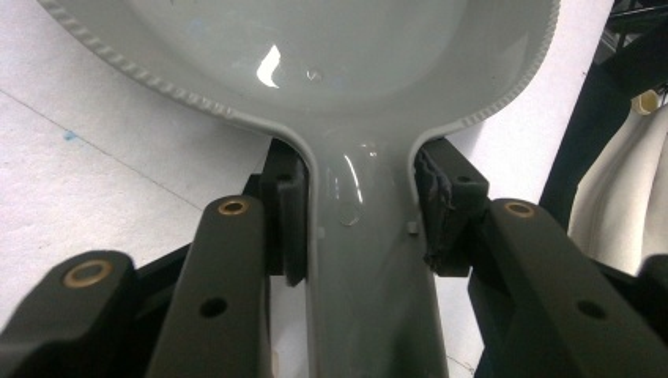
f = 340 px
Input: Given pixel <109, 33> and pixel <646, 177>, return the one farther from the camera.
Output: Pixel <646, 177>.
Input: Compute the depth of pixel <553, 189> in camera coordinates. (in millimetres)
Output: 269 millimeters.
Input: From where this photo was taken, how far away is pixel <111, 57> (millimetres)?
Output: 72 millimeters.
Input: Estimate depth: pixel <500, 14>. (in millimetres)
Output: 126 millimeters.
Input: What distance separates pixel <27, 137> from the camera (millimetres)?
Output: 97 millimeters.
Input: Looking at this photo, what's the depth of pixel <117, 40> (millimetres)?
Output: 79 millimeters.
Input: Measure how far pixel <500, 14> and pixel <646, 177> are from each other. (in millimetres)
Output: 210 millimeters.
